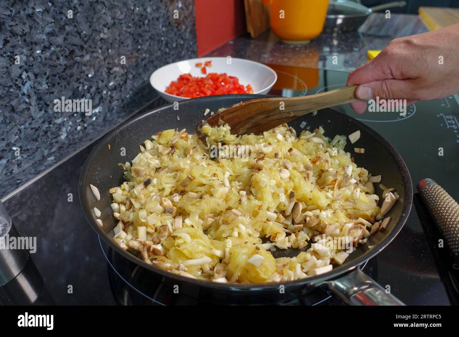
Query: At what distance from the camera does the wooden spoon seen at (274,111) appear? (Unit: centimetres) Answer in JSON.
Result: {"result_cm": 49.9}
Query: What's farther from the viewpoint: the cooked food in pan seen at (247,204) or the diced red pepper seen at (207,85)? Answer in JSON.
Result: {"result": "diced red pepper"}
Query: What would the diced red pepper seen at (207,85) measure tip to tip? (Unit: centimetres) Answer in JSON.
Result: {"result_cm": 10.6}
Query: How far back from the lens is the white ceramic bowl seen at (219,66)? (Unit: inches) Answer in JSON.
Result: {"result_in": 26.9}
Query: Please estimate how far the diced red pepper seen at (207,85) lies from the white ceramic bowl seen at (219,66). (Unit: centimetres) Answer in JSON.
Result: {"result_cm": 8.2}
